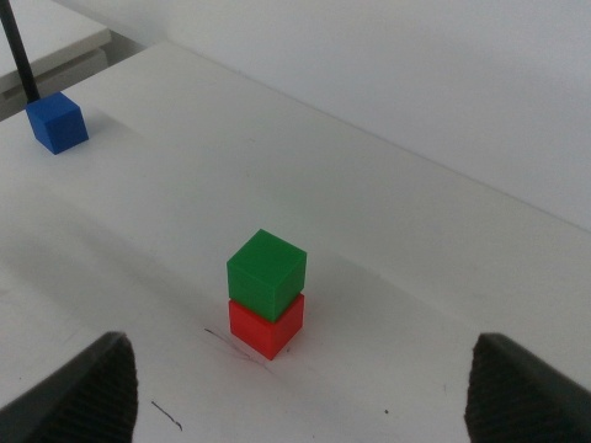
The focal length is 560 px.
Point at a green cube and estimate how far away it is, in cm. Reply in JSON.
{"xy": [266, 268], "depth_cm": 45.1}
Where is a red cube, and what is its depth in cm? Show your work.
Position in the image: (266, 336)
Endpoints: (232, 332), (302, 325)
Apparent size = √((302 − 232)² + (332 − 325)²) = 70 px
Physical size ≈ 6.6 cm
Depth = focal length × physical size / apparent size = 560 × 6.6 / 70 = 52.8 cm
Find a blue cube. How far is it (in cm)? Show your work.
Position in the image: (52, 112)
Endpoints: (48, 97), (67, 148)
Apparent size = √((67 − 48)² + (148 − 97)²) = 54 px
Physical size ≈ 6.8 cm
Depth = focal length × physical size / apparent size = 560 × 6.8 / 54 = 70.5 cm
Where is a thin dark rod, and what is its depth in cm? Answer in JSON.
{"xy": [22, 57], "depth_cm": 82.6}
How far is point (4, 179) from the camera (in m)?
0.69
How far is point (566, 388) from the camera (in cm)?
9.1
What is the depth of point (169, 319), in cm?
54.7
